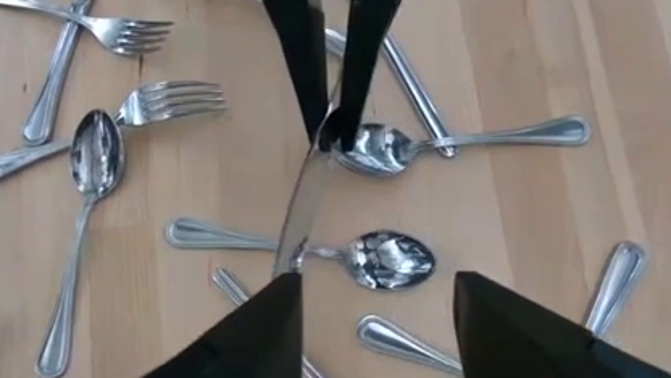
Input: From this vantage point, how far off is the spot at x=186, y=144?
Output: Approximately 373 millimetres.
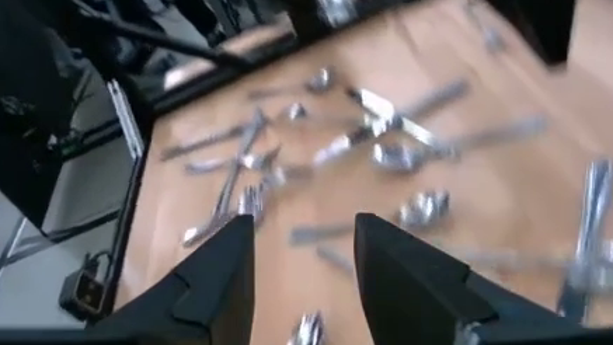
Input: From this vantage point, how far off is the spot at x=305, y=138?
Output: Approximately 642 millimetres.
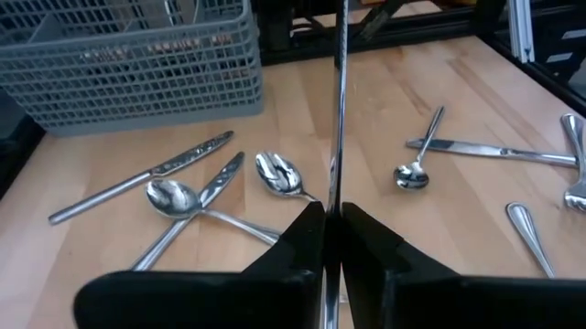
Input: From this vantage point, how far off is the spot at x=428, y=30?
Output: Approximately 510 millimetres.
